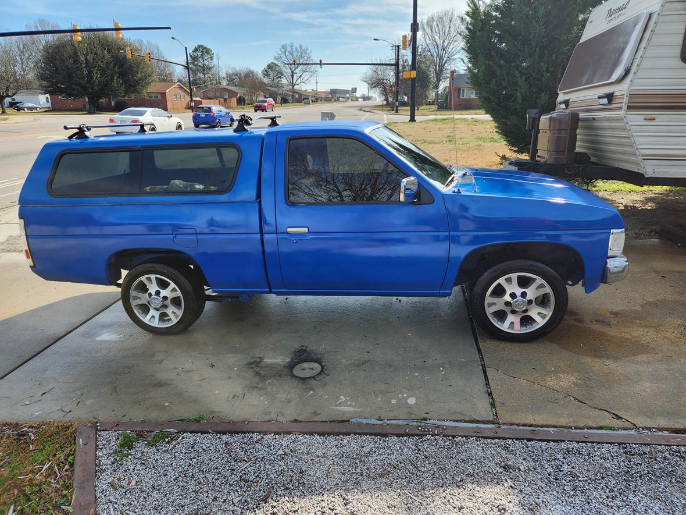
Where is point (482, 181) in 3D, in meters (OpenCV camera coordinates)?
(1.26, -0.68, 4.20)

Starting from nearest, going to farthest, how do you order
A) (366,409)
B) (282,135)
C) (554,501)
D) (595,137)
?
(554,501) → (366,409) → (282,135) → (595,137)

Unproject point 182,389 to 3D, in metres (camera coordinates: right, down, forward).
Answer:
(-1.21, 0.99, 3.53)

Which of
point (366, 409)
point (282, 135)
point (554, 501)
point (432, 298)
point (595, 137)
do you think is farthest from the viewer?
point (595, 137)

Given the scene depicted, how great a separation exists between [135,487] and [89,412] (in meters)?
0.92

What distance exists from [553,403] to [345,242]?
74.9 inches

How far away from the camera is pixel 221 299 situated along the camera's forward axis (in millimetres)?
4375

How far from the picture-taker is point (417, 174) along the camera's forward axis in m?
3.73

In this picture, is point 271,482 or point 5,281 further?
point 5,281

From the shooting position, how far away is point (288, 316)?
470cm

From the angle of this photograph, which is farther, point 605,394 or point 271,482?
point 605,394

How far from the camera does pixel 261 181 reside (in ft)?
12.6

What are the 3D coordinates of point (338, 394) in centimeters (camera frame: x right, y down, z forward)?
(-3, 99, 337)

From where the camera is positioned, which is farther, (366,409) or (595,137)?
(595,137)

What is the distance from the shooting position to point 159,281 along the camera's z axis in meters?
4.24

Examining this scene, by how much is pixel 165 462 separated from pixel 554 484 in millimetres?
2216

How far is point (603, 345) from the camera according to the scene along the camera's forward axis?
12.8 ft

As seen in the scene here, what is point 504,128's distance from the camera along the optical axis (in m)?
9.96

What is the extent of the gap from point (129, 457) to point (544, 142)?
6.82m

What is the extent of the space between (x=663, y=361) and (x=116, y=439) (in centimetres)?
400

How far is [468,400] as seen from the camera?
3260 mm

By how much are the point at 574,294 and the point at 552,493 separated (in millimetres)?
2962

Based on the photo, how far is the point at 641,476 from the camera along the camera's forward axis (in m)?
2.56
